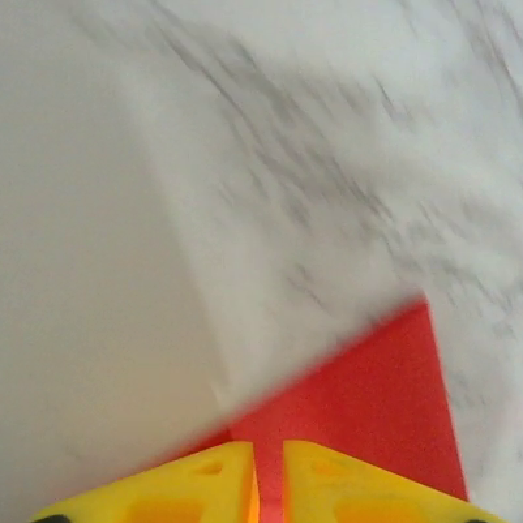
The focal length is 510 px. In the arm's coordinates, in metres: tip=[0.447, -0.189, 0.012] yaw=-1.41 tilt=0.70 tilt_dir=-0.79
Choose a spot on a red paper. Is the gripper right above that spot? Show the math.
Red paper: pixel (368, 390)
Going straight down, the gripper lands at: (266, 467)
Error right in the picture ≈ 0.023 m
Error up in the picture ≈ 0.011 m
Picture right, in the arm's axes = (cos(yaw), sin(yaw)) = (cos(-1.41), sin(-1.41)) = (0.160, -0.987)
Picture up, in the arm's axes = (-sin(yaw), cos(yaw)) = (0.987, 0.160)
Move = error right × picture right + error up × picture up = 0.023 × (0.160, -0.987) + 0.011 × (0.987, 0.160) = (0.015, -0.021) m
Goal = tip + move = (0.447, -0.189) + (0.015, -0.021) = (0.462, -0.210) m
Distance to move = √(0.015² + (-0.021)²) = 0.026 m
Lined up (within 0.02 m)? 0.026 ≥ 0.02, so no
